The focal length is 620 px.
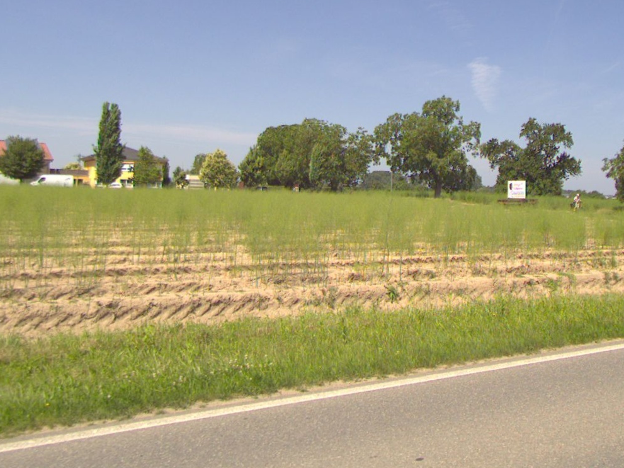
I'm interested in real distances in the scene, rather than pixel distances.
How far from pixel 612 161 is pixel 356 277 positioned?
159 ft

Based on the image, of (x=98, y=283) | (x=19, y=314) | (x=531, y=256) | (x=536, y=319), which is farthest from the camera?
(x=531, y=256)

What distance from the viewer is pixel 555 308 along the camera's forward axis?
8402 millimetres

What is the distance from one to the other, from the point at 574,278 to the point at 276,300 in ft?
23.0

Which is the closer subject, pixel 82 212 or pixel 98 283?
pixel 98 283

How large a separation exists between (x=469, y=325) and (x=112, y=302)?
4.72m

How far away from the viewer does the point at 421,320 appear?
291 inches

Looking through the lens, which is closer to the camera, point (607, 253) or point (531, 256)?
point (531, 256)

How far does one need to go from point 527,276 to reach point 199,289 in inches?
267

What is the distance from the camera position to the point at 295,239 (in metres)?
12.2

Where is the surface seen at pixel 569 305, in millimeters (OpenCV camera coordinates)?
(3424, 907, 8246)

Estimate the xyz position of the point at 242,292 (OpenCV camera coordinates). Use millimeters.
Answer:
(-1035, 840, 9382)

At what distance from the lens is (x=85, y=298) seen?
840cm

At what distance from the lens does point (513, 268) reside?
1510cm

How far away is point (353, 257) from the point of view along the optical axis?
49.3 ft

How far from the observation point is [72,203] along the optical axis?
21302 mm

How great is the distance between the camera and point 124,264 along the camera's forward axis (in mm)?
12477

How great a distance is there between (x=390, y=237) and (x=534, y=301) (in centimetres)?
270

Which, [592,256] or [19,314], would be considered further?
[592,256]

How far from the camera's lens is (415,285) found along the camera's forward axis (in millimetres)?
10940

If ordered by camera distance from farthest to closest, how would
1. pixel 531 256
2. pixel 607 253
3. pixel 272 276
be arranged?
pixel 607 253 > pixel 531 256 > pixel 272 276

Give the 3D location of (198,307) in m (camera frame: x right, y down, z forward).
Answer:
(-1.63, 1.02, 8.99)

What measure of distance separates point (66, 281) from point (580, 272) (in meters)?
10.2
